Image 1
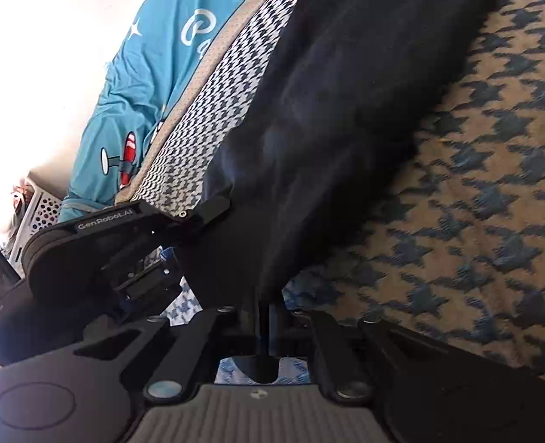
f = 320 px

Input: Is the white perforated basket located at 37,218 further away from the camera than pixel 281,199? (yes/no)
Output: Yes
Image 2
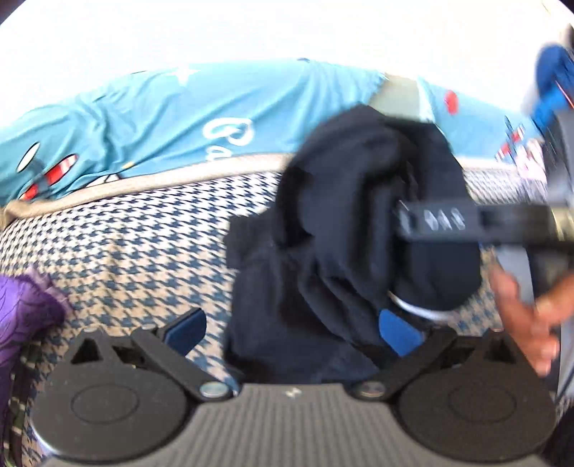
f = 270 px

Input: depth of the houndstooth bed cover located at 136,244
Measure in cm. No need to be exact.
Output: 29 cm
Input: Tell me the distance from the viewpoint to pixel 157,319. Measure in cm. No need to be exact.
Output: 23 cm
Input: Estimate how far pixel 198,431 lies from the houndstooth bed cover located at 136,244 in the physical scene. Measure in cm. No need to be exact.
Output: 30 cm
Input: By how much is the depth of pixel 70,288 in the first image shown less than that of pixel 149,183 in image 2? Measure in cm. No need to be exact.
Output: 21 cm
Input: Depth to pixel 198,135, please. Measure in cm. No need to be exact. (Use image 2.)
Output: 38 cm
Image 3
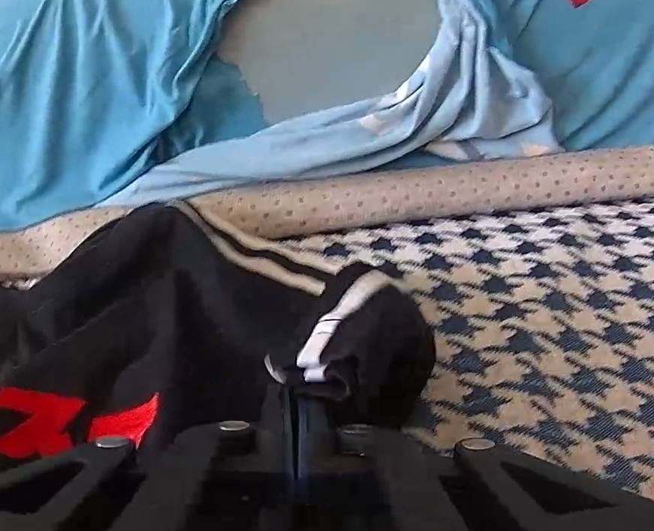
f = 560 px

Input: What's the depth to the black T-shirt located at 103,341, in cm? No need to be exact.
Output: 24 cm
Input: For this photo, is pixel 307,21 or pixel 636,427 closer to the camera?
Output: Pixel 636,427
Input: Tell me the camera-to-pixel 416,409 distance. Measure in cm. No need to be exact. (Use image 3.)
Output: 21 cm
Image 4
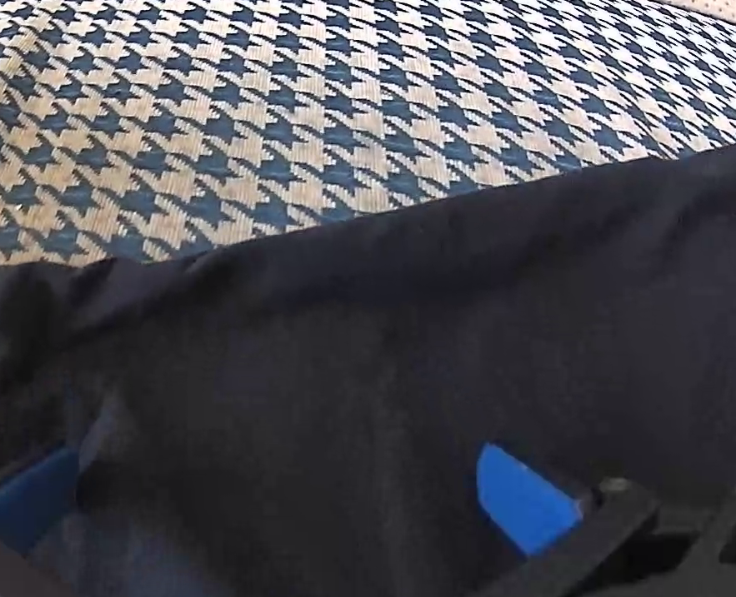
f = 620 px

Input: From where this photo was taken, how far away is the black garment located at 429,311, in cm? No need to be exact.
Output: 19 cm
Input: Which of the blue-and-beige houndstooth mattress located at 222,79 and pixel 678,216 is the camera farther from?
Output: The blue-and-beige houndstooth mattress located at 222,79
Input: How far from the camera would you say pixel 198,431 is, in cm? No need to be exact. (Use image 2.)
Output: 4 cm
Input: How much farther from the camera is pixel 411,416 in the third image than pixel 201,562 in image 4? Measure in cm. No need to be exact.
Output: 7 cm
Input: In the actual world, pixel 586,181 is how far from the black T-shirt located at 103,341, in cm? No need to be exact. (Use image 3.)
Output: 28 cm
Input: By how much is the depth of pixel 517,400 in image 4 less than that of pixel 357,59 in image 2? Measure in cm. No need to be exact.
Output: 27 cm
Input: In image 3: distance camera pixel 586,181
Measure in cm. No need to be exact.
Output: 31 cm
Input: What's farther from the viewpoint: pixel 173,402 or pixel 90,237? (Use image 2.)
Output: Pixel 90,237
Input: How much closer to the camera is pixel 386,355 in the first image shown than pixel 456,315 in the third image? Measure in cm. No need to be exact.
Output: 18 cm
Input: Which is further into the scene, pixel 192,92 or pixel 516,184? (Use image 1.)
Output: Pixel 192,92
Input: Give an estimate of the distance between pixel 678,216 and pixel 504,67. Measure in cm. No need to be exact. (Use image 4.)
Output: 12 cm
